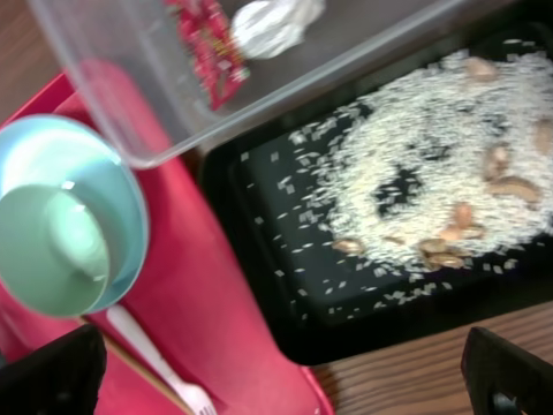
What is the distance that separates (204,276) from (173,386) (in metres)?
0.123

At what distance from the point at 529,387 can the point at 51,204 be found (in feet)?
1.293

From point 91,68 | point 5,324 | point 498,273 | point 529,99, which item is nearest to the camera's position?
point 91,68

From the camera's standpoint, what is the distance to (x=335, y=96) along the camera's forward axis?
27.7 cm

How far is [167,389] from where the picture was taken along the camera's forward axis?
1.227 ft

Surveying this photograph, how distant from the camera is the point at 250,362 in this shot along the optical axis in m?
0.350

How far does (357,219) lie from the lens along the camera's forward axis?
0.297 meters

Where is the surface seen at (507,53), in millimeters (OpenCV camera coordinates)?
(158, -105, 250)

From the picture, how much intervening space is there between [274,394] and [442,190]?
0.785 ft

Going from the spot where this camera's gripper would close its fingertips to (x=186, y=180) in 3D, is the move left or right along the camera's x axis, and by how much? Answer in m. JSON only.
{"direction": "left", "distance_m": 0.077}

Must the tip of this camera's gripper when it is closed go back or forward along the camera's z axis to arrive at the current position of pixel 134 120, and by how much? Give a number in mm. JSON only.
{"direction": "forward", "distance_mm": 137}

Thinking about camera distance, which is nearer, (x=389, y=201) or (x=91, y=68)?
(x=91, y=68)

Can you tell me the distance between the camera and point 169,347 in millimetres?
368

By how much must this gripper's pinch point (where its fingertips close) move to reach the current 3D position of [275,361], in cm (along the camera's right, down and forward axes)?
(-0.2, 10.7, 24.9)

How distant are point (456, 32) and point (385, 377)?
278 mm

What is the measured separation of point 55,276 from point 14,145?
0.418ft

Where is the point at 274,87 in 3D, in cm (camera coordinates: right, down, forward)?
(-0.1, -9.4, 29.0)

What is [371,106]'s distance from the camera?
27.7cm

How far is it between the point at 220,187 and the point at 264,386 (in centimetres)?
19.5

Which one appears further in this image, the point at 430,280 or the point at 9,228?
the point at 9,228

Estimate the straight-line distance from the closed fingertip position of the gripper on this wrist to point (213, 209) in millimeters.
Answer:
202

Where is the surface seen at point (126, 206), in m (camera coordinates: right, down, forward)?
(-0.133, -0.001, 0.333)

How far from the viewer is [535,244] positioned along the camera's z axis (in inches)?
10.67

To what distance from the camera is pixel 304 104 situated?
279 mm

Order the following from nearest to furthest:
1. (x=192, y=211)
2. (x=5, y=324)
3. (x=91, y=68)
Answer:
(x=91, y=68)
(x=192, y=211)
(x=5, y=324)

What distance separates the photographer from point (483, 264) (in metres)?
0.283
